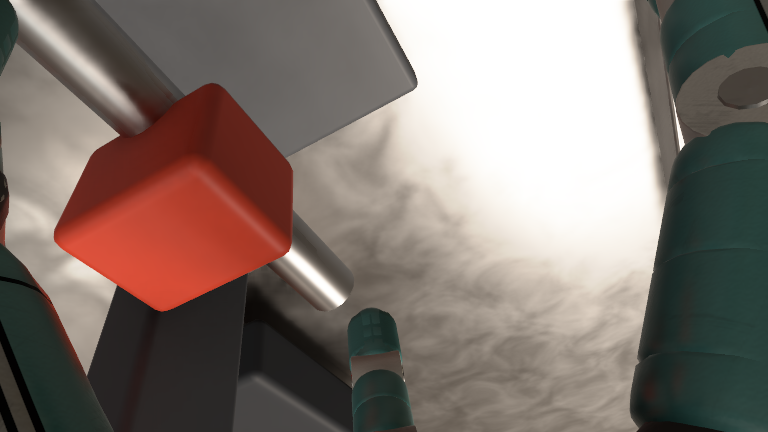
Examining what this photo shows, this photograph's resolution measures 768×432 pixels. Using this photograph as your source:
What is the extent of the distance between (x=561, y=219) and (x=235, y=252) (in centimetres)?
35.6

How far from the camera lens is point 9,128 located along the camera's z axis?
32.8cm

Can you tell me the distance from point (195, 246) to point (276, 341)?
31.1cm

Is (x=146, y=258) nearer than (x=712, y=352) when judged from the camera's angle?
No

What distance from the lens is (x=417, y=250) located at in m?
0.454

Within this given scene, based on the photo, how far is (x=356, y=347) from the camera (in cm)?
17.4

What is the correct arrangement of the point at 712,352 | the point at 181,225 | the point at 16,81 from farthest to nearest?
the point at 16,81, the point at 181,225, the point at 712,352

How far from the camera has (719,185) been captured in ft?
0.202

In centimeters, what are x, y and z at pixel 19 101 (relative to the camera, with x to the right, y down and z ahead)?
(-22.5, -7.1, 31.7)

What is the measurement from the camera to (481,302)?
1.700 feet

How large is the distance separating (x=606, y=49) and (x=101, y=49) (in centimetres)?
30.6

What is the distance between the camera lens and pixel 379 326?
0.179 meters

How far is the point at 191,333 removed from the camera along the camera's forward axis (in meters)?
0.195

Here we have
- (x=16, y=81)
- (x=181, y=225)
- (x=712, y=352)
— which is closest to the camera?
(x=712, y=352)

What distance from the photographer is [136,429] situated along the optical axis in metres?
0.155

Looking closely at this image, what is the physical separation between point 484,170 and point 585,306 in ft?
0.783

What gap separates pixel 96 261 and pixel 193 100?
0.180 feet

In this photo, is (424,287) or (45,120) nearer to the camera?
(45,120)

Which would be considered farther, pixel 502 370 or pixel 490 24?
pixel 502 370

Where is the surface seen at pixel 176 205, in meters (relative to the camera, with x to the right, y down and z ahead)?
(-0.056, -0.003, 0.139)

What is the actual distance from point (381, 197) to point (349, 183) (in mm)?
30

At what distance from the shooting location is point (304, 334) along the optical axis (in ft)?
1.705

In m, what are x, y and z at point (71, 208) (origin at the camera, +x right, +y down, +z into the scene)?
(-0.090, -0.002, 0.148)
